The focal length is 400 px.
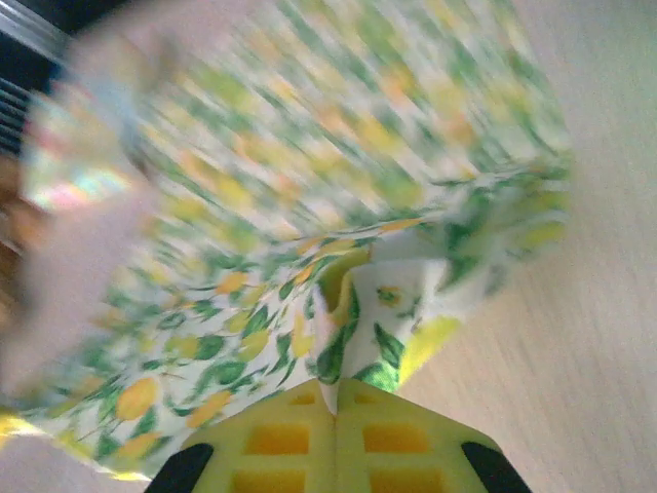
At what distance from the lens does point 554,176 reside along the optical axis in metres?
0.216

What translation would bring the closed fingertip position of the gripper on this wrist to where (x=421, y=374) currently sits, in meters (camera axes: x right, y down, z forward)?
(0.051, 0.036, 0.136)

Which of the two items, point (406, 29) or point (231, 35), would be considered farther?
point (231, 35)

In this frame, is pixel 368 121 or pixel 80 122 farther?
pixel 80 122

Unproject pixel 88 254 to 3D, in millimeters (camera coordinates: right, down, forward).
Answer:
(-286, 4, 473)

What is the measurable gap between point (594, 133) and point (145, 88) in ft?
1.476

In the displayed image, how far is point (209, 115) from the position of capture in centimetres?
39.5

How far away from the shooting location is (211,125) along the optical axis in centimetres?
39.0

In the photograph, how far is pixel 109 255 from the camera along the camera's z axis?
0.447 metres

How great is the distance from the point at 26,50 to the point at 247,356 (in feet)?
2.416

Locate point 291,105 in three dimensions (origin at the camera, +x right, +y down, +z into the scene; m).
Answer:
(-0.033, -0.122, 0.338)

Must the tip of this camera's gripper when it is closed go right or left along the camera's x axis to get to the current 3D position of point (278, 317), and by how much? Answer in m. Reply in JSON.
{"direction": "left", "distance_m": 0.037}

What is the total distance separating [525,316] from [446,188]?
0.287ft

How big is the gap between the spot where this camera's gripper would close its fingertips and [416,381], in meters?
0.150

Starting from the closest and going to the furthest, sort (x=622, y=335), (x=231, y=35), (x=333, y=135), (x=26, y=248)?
1. (x=622, y=335)
2. (x=333, y=135)
3. (x=231, y=35)
4. (x=26, y=248)

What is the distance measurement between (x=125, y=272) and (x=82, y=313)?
8.3 cm

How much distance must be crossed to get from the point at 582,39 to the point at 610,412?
200 mm

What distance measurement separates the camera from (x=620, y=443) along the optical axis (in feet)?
0.571

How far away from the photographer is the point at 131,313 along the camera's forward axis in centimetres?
39.2

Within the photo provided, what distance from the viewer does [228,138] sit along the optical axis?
372mm

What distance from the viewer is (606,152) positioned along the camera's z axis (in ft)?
0.677

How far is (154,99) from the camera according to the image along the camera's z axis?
1.491 ft

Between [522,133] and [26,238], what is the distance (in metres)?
0.621

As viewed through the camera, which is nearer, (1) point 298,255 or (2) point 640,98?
(2) point 640,98

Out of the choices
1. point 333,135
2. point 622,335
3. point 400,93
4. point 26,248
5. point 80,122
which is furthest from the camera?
point 26,248

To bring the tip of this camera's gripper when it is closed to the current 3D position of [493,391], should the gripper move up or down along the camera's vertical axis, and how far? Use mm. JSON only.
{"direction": "down", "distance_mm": 38}

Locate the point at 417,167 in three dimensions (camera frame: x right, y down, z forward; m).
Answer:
(0.056, -0.054, 0.260)
